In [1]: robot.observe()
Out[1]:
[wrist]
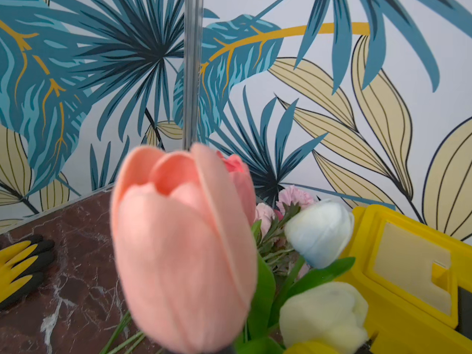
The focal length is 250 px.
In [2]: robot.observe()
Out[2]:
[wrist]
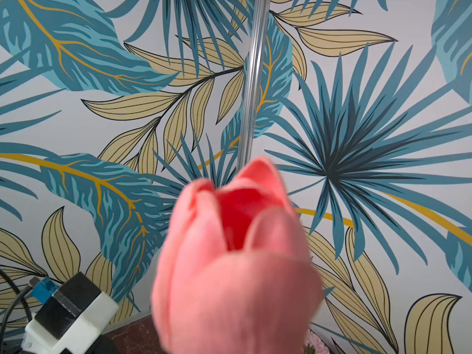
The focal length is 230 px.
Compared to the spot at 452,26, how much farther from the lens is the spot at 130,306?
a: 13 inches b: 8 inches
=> a
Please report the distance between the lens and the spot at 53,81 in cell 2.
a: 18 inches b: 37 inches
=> a
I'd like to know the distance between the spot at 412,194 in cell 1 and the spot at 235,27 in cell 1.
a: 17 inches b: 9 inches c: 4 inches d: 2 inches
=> a
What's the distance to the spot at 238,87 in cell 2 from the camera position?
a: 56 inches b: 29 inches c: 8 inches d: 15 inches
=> b
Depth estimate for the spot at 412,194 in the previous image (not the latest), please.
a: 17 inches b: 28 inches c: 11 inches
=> a
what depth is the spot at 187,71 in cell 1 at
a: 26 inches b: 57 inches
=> a
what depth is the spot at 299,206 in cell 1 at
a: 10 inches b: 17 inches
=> b
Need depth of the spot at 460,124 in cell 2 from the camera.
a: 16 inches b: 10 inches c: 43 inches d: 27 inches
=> a
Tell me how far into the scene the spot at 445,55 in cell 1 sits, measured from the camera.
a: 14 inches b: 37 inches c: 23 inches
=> a
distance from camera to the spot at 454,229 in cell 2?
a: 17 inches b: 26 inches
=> a
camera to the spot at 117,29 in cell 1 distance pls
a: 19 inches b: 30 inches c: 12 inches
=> a
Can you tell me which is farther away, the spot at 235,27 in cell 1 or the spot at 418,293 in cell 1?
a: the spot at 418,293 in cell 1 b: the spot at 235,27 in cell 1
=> b
